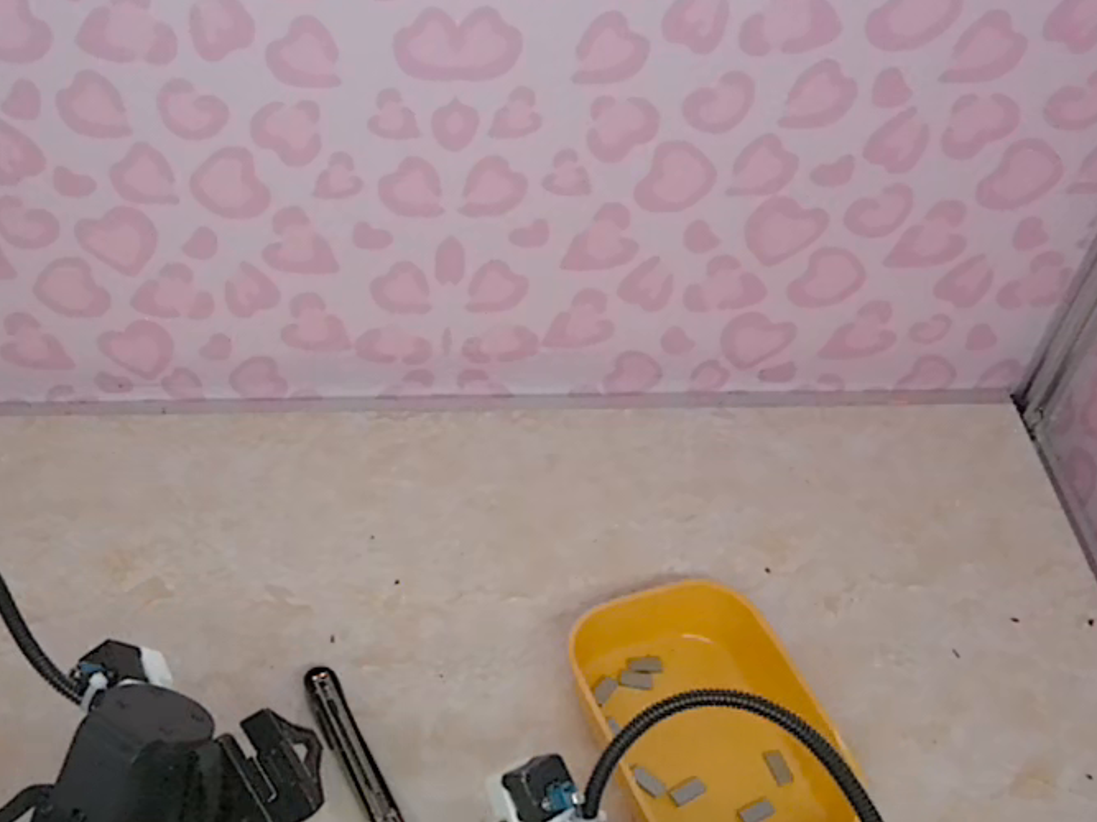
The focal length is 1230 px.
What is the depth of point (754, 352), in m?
1.230
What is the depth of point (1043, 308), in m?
1.191
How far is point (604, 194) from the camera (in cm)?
108.9
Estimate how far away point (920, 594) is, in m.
1.091
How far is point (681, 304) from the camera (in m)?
1.188
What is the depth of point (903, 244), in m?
1.132
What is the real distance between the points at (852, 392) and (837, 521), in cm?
19.4
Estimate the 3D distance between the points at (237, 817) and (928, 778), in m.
0.583
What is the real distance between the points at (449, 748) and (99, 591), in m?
0.345
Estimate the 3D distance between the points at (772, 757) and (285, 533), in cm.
46.4
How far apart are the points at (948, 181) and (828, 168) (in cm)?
11.0
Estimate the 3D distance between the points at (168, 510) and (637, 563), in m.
0.437
